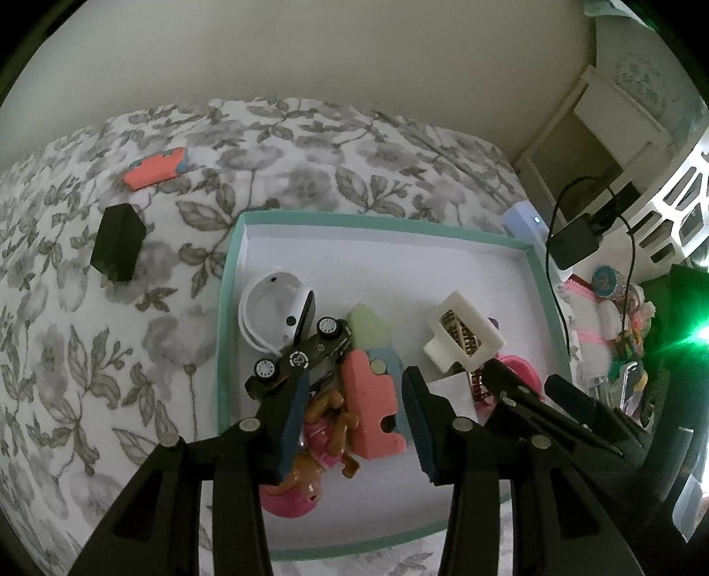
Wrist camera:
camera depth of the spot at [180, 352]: 16 cm.
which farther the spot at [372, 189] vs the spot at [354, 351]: The spot at [372, 189].
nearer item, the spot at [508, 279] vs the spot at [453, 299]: The spot at [453, 299].
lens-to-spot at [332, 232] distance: 21 cm.
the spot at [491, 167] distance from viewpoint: 35 cm.
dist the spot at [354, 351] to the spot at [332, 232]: 10 cm.
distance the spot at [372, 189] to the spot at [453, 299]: 15 cm.
